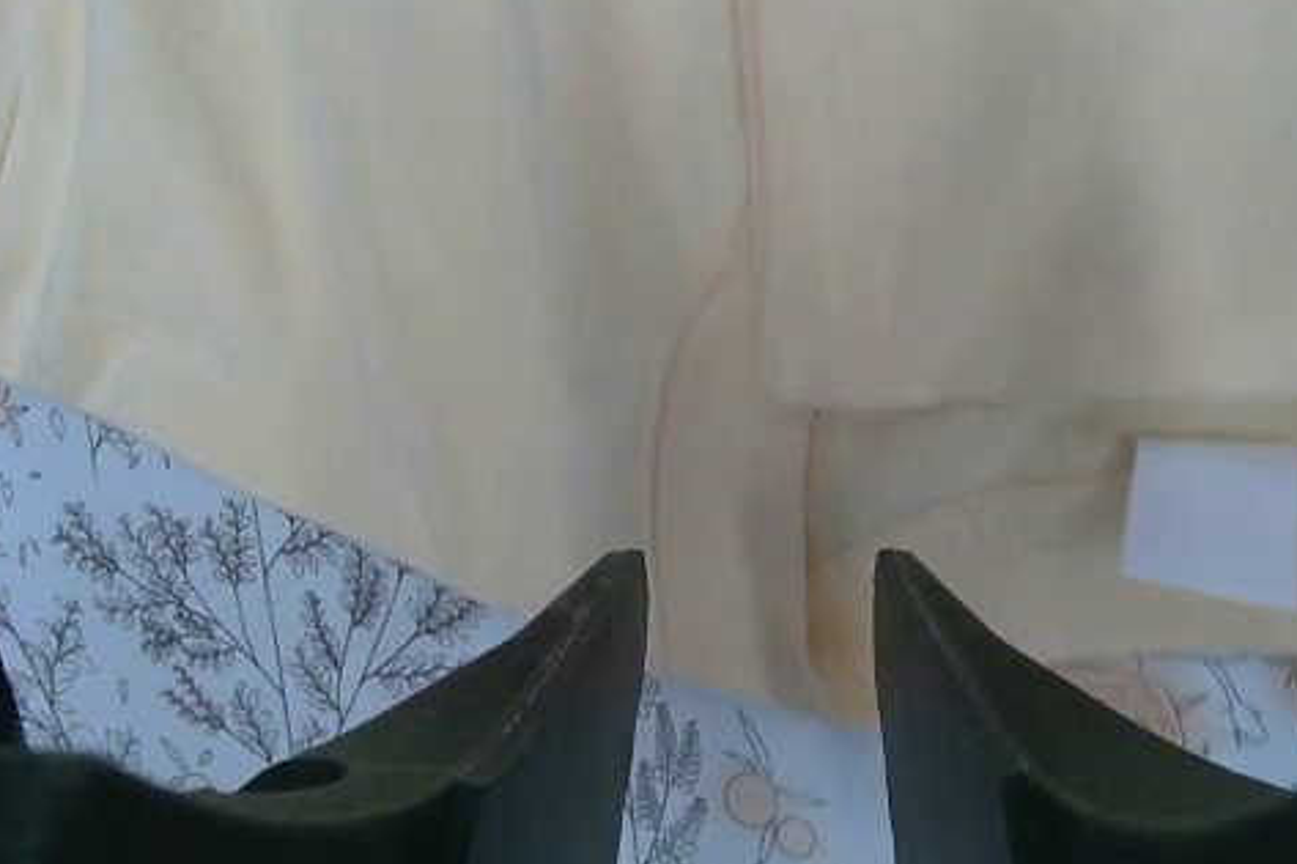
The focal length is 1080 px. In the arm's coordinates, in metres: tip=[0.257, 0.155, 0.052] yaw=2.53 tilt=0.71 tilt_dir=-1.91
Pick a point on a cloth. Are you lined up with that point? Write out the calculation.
Cloth: pixel (744, 176)
Where the gripper would land if lowered straight down: (813, 504)
Gap right in the image: about -0.012 m
Gap up in the image: about 0.055 m
Image right, in the arm's axes = (cos(yaw), sin(yaw)) = (cos(2.53), sin(2.53)) = (-0.819, 0.574)
Image up, in the arm's axes = (-sin(yaw), cos(yaw)) = (-0.574, -0.819)
Move = gap right * image right + gap up * image up = -0.012 * (-0.819, 0.574) + 0.055 * (-0.574, -0.819) = (-0.022, -0.052) m
Goal = tip + move = (0.257, 0.155) + (-0.022, -0.052) = (0.235, 0.103) m
Distance to move = sqrt((-0.022)^2 + (-0.052)^2) = 0.056 m
Lined up (within 0.02 m)? 0.056 >= 0.02, so no
